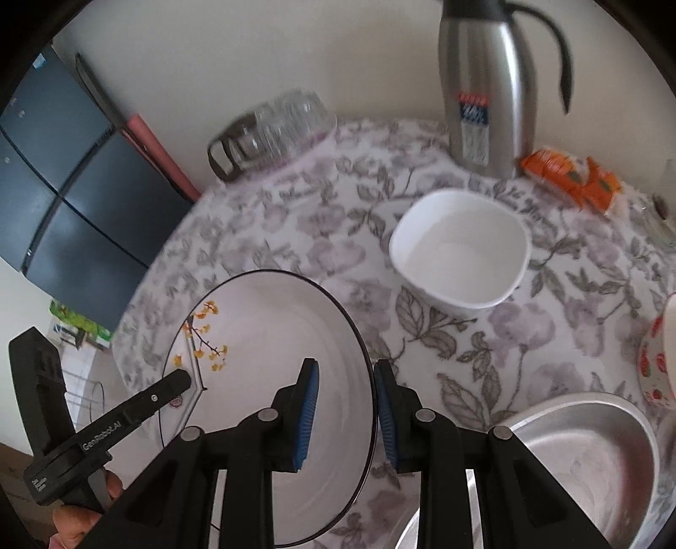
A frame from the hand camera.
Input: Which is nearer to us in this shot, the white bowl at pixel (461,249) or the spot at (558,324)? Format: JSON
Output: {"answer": "spot at (558,324)"}
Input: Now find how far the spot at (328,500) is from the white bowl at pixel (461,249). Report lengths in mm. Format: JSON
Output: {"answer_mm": 244}
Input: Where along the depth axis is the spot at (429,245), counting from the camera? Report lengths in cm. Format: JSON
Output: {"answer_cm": 25.3}
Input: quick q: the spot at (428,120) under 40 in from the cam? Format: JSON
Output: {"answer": true}
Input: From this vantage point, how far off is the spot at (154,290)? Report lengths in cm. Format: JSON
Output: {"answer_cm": 41.7}
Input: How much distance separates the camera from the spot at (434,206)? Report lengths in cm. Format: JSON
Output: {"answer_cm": 21.7}
